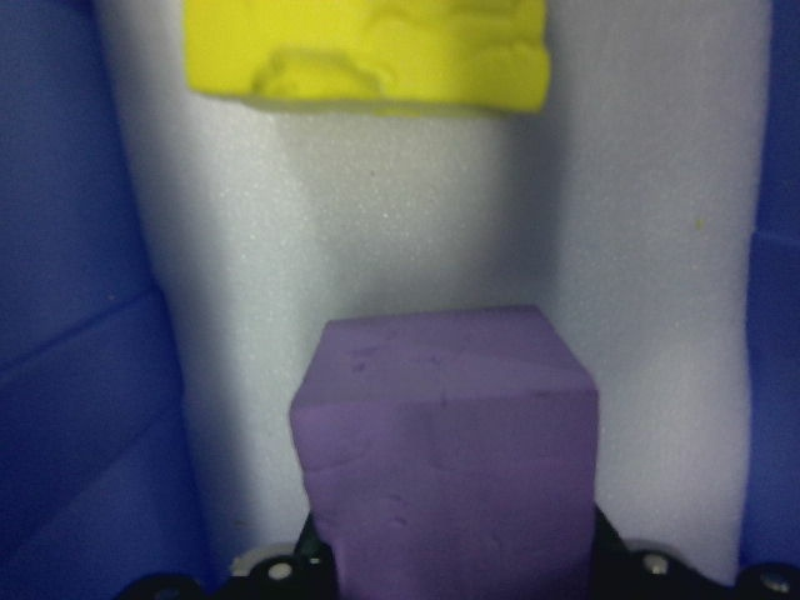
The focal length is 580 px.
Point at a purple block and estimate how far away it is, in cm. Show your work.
Position in the image: (445, 425)
Opposite edges: (298, 453), (595, 453)
Span in pixels = 595 − 298 = 297 px
Real span ≈ 5.3 cm
Depth = focal length × real span ÷ span in pixels = 580 × 5.3 ÷ 297 = 10.4 cm
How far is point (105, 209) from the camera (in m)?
0.148
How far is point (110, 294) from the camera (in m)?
0.144
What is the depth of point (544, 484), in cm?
10.6
